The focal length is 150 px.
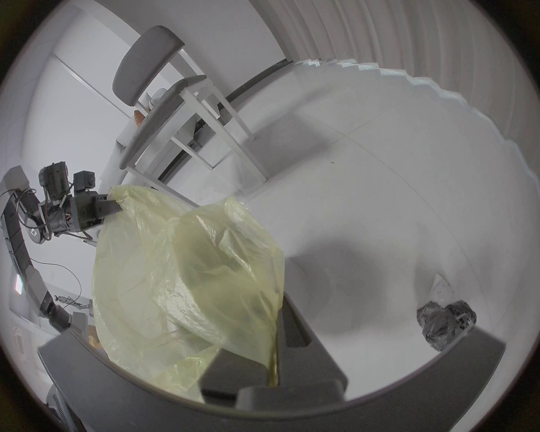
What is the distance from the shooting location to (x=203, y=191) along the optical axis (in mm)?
827

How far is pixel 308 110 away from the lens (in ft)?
2.168

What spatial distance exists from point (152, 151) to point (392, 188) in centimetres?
71.8

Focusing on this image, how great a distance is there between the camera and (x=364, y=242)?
1.046 ft

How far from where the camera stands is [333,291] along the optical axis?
0.309m

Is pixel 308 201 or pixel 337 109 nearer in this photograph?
pixel 308 201

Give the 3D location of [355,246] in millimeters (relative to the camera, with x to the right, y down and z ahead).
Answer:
(213, 74, 327)

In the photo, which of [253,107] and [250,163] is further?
[253,107]

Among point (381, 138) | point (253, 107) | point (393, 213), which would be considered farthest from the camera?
point (253, 107)

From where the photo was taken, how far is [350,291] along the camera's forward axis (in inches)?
11.42

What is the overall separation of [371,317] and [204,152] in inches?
55.58

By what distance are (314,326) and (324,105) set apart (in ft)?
3.017

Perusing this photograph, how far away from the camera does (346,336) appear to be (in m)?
0.247

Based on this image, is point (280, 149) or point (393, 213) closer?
point (393, 213)

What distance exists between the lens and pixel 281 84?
3.421ft

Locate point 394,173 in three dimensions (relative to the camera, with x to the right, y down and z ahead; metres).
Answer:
(0.366, -0.128, 0.337)

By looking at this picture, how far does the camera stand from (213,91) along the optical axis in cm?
51.1

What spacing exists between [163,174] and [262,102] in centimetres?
132.7

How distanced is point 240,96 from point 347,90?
4.901 feet

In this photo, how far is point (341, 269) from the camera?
0.323 meters

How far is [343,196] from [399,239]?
190 mm

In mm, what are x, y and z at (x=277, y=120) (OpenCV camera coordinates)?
(43, -565, 759)

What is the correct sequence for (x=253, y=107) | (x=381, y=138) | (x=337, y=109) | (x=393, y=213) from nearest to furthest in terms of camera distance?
(x=393, y=213) < (x=381, y=138) < (x=337, y=109) < (x=253, y=107)
